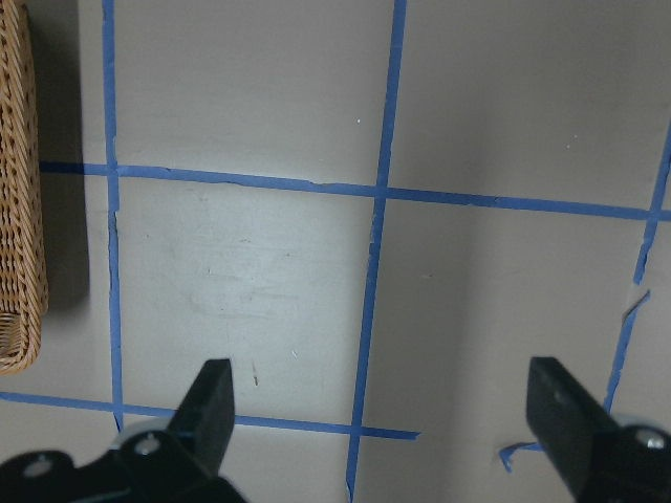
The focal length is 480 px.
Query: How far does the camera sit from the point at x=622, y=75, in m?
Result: 0.411 metres.
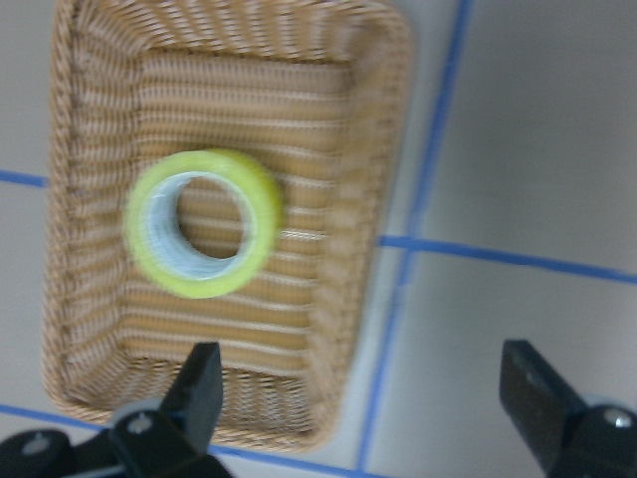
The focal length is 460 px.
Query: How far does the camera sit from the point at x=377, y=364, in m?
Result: 0.430 metres.
